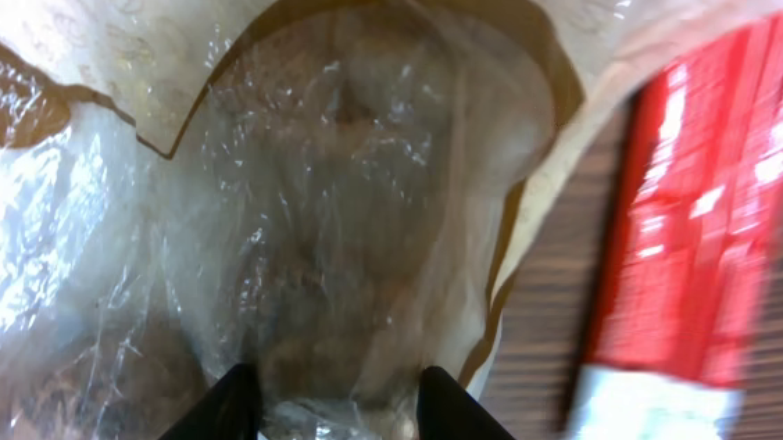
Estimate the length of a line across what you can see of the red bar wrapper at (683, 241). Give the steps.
Actual size ≈ 3.7 cm
Edges: (613, 227), (768, 260)
Size in the image = √((768 - 613)² + (260 - 227)²) = 158 px
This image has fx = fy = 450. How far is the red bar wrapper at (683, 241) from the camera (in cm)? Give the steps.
Depth = focal length × actual size / size in the image = 450 × 3.7 / 158 = 10.5 cm
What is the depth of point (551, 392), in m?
0.115
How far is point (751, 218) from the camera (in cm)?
10.0
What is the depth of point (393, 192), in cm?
9.7
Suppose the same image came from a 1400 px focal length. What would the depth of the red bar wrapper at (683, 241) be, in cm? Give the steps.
Depth = focal length × actual size / size in the image = 1400 × 3.7 / 158 = 32.8 cm
